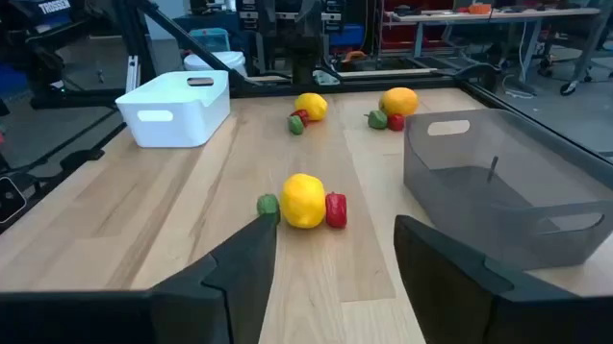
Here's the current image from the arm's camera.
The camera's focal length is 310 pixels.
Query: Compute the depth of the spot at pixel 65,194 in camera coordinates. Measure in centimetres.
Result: 41.4 centimetres.
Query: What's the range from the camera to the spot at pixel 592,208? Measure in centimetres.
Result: 23.3 centimetres.
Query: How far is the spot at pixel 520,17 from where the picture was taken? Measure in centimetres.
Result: 289.4 centimetres.
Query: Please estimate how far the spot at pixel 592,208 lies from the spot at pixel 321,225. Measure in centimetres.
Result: 23.0 centimetres.
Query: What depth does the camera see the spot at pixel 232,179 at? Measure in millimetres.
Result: 430 millimetres.
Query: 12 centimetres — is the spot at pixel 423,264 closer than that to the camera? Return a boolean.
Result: True
